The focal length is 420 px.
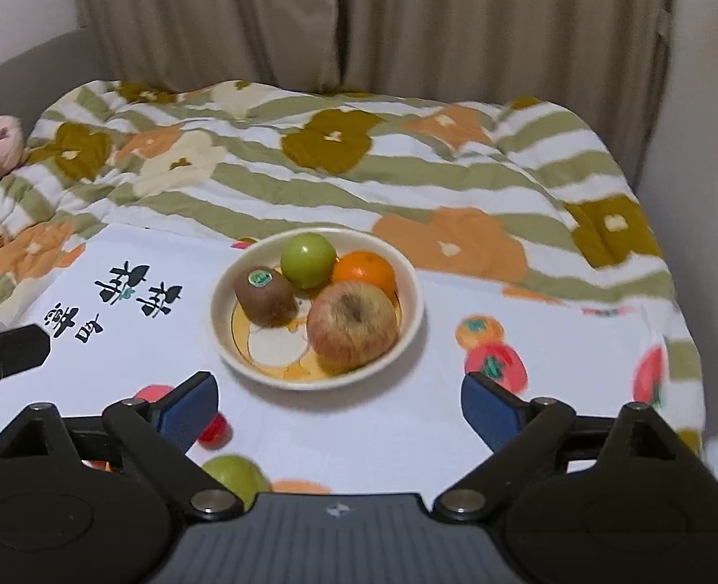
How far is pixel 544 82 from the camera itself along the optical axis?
1.159m

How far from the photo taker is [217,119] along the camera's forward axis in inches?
44.35

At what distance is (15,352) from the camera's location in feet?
0.408

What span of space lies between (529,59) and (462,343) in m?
1.154

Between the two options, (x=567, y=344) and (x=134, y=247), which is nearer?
(x=567, y=344)

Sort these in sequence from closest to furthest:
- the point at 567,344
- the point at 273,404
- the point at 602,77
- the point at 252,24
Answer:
the point at 273,404 < the point at 567,344 < the point at 602,77 < the point at 252,24

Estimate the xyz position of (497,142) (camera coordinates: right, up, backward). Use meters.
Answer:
(0.381, 0.401, -1.067)

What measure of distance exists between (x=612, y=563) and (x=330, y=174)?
3.160ft

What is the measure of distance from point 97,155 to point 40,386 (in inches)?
37.98

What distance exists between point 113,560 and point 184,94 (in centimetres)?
174.9

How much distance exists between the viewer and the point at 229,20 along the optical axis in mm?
1184

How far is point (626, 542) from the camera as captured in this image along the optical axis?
43mm

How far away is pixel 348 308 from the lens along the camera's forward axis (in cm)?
32.8

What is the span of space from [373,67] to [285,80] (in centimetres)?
29.7

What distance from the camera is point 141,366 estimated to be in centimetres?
36.8

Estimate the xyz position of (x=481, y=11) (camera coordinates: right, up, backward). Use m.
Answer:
(0.384, 0.841, -1.044)

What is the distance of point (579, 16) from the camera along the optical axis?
963 mm

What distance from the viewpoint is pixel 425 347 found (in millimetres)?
385

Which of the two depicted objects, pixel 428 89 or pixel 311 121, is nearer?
pixel 311 121

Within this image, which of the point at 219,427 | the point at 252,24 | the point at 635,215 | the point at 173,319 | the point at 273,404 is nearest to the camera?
the point at 219,427

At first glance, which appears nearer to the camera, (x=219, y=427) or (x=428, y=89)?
(x=219, y=427)

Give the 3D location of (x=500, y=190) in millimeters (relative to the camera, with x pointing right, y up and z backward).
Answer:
(291, 204, -819)

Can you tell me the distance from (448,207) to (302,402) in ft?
1.924
